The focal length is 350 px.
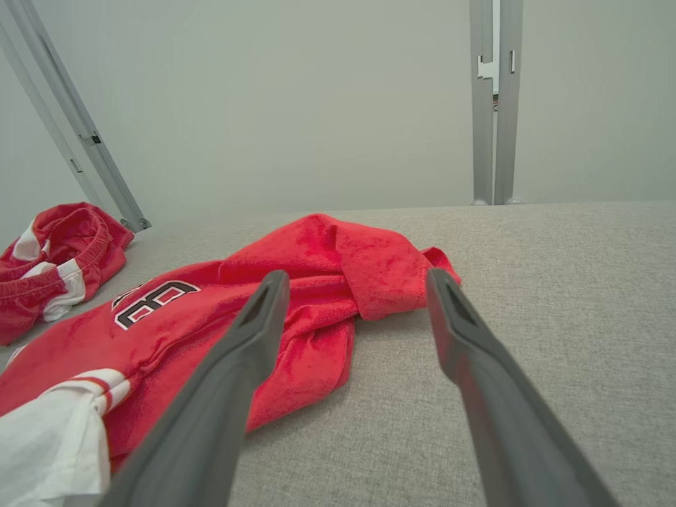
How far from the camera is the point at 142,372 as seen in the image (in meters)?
0.215

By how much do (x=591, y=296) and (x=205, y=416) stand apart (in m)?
0.277

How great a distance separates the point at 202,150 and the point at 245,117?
165 millimetres

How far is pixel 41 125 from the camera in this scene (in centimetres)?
79.1

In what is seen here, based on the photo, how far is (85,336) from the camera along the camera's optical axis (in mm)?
274

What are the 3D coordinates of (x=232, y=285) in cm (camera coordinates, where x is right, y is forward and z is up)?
(-8.1, 27.0, -2.5)

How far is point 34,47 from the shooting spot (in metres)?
0.791

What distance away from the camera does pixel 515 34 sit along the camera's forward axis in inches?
21.46

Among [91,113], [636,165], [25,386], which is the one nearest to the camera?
[25,386]

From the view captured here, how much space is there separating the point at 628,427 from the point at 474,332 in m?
0.160

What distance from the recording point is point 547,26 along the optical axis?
0.522 m

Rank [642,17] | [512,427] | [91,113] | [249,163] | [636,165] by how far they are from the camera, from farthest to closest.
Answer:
1. [91,113]
2. [249,163]
3. [636,165]
4. [642,17]
5. [512,427]

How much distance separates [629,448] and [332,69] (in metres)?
0.693

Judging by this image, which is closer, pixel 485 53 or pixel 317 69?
pixel 485 53

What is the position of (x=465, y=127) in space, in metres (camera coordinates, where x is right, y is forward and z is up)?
(0.239, 0.641, 0.235)

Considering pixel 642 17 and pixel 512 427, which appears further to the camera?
pixel 642 17

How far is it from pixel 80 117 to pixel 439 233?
1.016 m

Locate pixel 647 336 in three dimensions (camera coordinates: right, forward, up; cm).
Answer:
(19.4, 20.8, -5.2)

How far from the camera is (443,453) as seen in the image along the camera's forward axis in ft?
0.594

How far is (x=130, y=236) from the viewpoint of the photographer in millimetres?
536

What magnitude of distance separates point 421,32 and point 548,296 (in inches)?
20.73

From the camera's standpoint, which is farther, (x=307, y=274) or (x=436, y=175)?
(x=436, y=175)

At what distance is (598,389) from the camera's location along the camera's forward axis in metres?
0.188
